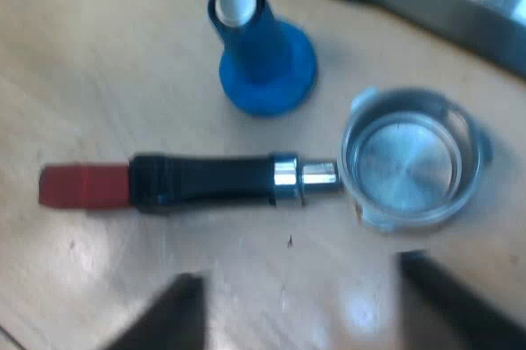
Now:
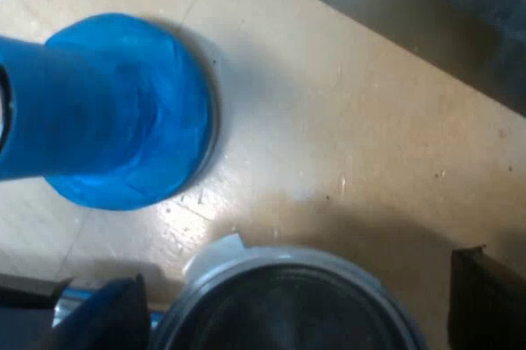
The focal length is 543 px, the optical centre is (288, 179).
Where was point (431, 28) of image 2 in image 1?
[422, 8]
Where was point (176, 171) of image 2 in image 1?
[298, 91]
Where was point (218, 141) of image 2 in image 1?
[316, 87]
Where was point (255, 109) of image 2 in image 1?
[336, 71]
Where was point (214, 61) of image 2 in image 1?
[316, 50]
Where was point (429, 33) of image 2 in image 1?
[421, 13]
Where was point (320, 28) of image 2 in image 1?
[370, 34]
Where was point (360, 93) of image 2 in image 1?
[390, 63]
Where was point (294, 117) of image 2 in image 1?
[356, 75]
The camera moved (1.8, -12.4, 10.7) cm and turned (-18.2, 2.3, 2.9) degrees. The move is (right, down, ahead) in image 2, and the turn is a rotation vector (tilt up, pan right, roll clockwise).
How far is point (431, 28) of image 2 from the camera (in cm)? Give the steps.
Same point in image 1: (422, 8)
Lens distortion: small
Corrected for the turn = (422, 8) rotated by (18.2, -2.3, -2.9) degrees = (405, -216)
Parallax in y = -216 - 28 = -244 px
Pixels from centre = -216 - 179 = -395 px
Depth = (focal length × move down - pixels from centre × move ahead) / parallax = (543 × (-12.4) - (-395) × 10.7) / (-244) = (-6733.2 - (-4226.5)) / (-244) = -2506.7 / (-244) = 10.3 cm
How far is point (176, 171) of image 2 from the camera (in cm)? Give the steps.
Same point in image 1: (298, 91)
Lens distortion: small
Corrected for the turn = (298, 91) rotated by (18.2, -2.3, -2.9) degrees = (266, -102)
Parallax in y = -102 - 171 = -273 px
Pixels from centre = -102 - 179 = -281 px
Depth = (focal length × move down - pixels from centre × move ahead) / parallax = (543 × (-12.4) - (-281) × 10.7) / (-273) = (-6733.2 - (-3006.7)) / (-273) = -3726.5 / (-273) = 13.7 cm
